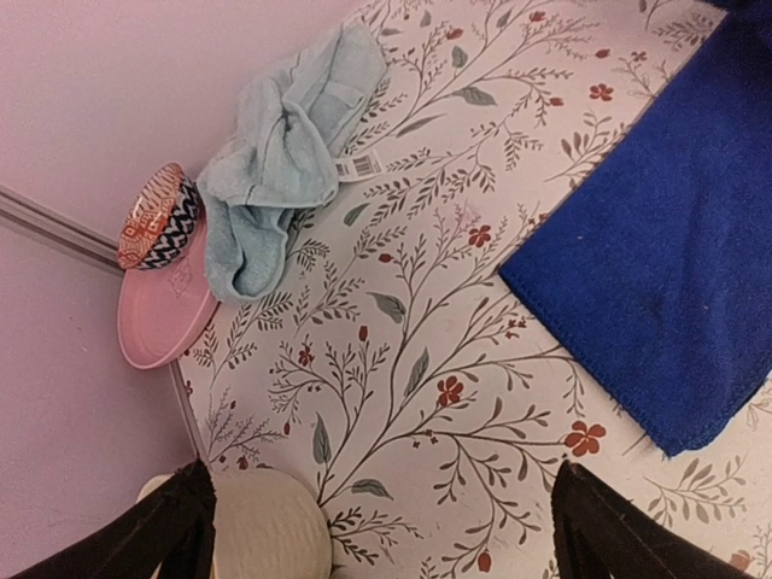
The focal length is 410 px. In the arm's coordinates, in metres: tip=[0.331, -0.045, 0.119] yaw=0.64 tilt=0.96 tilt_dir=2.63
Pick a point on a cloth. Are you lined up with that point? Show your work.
Cloth: at (298, 113)
Going straight down, the gripper lands at: (500, 465)
Gap right in the image ≈ -0.121 m
Gap up in the image ≈ 0.257 m
Image right, in the arm's axes = (cos(yaw), sin(yaw)) = (cos(0.64), sin(0.64)) = (0.802, 0.597)
Image up, in the arm's axes = (-sin(yaw), cos(yaw)) = (-0.597, 0.802)
Move = gap right · image right + gap up · image up = -0.121 · (0.802, 0.597) + 0.257 · (-0.597, 0.802) = (-0.250, 0.134) m
Goal = tip + move = (0.331, -0.045) + (-0.250, 0.134) = (0.081, 0.089) m
Distance to move = √((-0.250)² + 0.134²) = 0.284 m
Lined up (within 0.02 m)? 0.284 ≥ 0.02, so no
